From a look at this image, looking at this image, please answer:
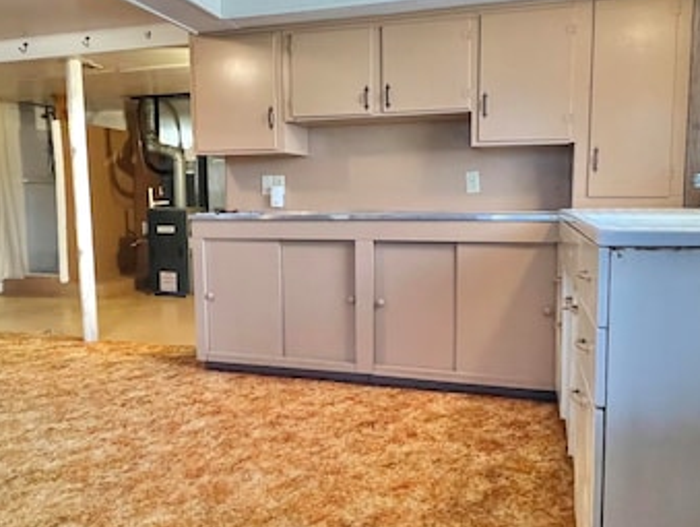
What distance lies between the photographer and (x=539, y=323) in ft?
8.58

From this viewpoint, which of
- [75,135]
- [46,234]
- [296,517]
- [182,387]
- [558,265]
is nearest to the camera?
[296,517]

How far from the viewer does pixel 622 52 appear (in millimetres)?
2595

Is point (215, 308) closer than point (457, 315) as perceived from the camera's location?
No

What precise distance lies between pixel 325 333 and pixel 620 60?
6.70 ft

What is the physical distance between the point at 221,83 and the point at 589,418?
2850 mm

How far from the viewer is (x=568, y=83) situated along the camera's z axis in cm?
270

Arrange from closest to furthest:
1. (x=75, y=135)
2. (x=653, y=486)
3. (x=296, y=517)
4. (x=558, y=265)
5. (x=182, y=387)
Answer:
(x=653, y=486) < (x=296, y=517) < (x=558, y=265) < (x=182, y=387) < (x=75, y=135)

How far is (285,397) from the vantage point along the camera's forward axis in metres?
2.82

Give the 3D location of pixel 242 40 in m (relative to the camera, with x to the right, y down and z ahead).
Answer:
(-0.62, -1.32, 3.28)

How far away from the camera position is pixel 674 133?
8.37 feet

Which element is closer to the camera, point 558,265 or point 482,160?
point 558,265

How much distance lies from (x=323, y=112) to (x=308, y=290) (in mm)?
1008

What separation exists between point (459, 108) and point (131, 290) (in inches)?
184

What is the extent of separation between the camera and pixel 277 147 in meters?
3.26

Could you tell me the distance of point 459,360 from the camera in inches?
109

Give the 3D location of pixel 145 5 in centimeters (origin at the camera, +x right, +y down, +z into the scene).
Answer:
(-104, -133, 288)

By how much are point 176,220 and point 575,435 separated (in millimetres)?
4988

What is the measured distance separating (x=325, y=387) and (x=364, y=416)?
463 millimetres

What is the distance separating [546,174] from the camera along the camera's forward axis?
119 inches

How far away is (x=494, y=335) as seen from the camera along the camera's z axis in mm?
2697

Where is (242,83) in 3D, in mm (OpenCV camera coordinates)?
(-623, -1070, 3307)

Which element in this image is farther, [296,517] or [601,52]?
[601,52]
